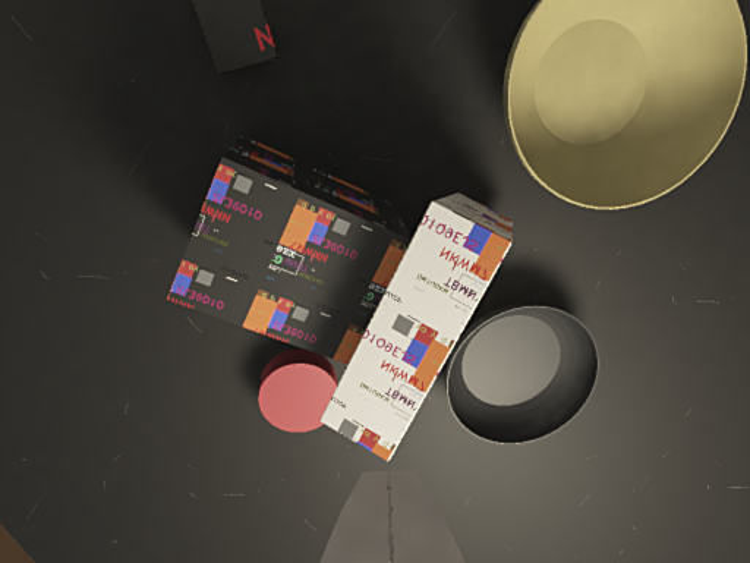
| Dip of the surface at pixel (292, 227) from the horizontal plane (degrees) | 0 deg |
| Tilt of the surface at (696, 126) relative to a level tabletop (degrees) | 62 deg |
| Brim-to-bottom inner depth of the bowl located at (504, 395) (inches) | 1.0 inches |
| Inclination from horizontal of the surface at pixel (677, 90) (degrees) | 40 deg |
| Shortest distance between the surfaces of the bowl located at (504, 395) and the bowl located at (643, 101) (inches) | 3.1 inches |
